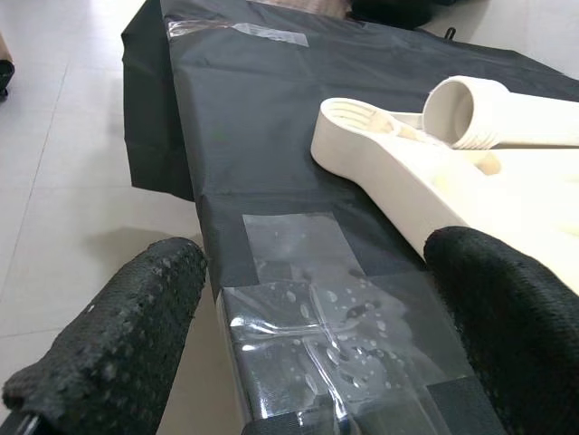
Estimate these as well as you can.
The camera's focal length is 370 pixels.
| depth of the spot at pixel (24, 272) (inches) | 34.6 |
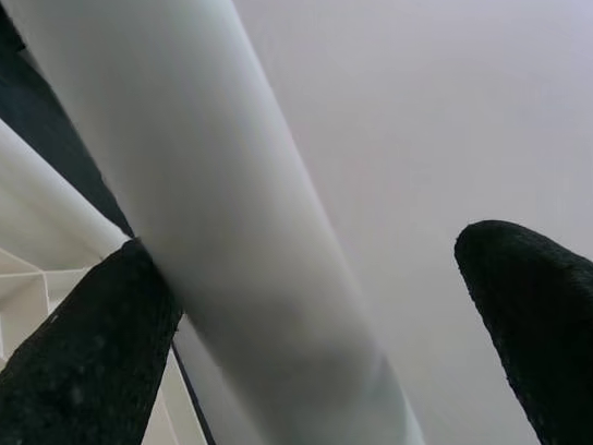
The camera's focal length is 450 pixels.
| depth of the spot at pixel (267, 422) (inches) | 3.8 |
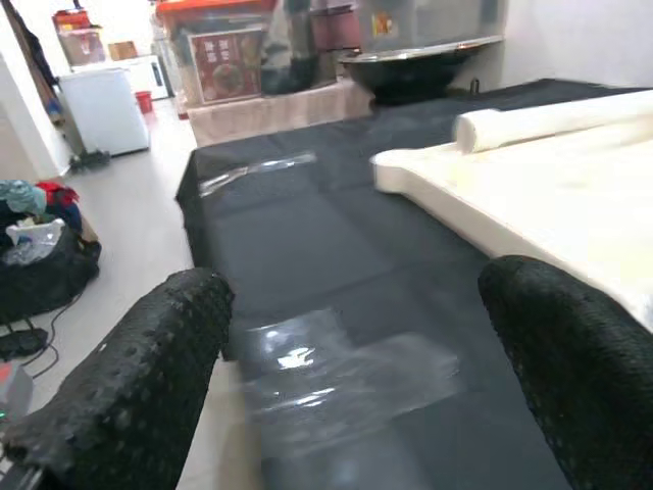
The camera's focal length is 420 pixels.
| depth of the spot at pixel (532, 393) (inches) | 3.2 |
